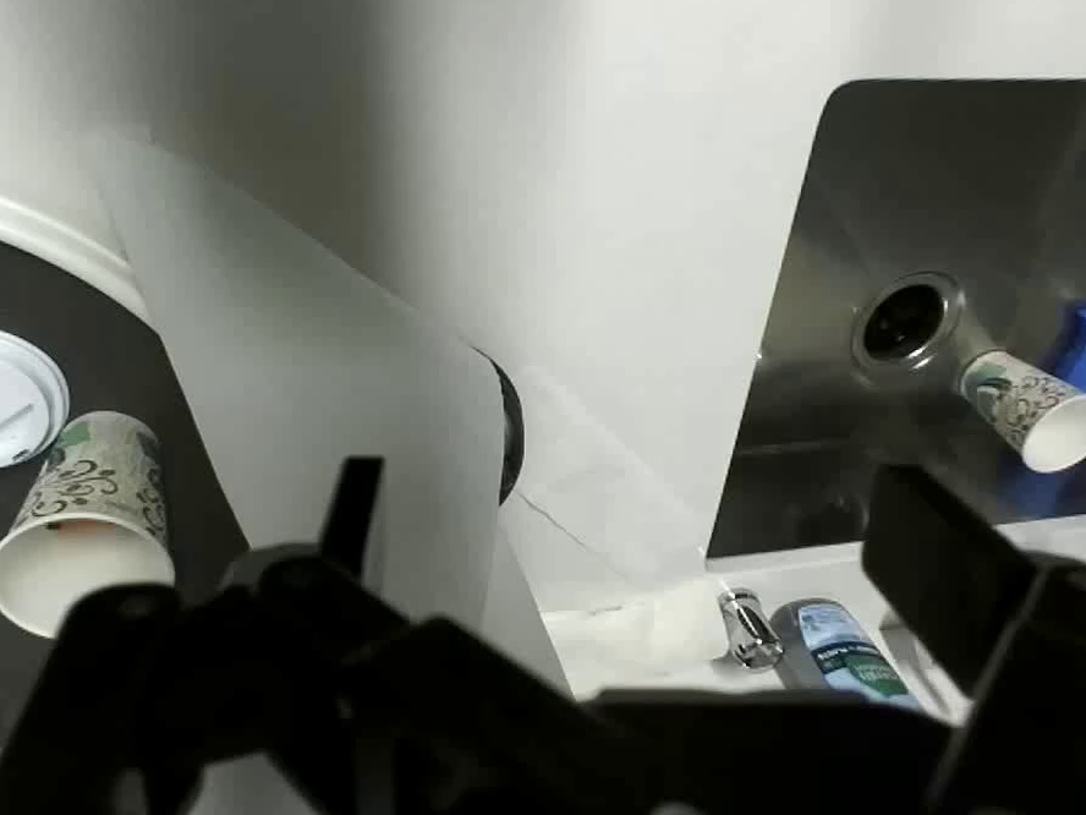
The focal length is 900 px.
Input: What is the longest measurement of the cup at column 82, row 543?
Output: ~0.125 metres.
Input: What would you say the width of the cup at column 82, row 543 is?
Output: ~0.085 metres.
Input: What's the camera depth reading for the cup at column 82, row 543?
Output: ~0.474 metres.
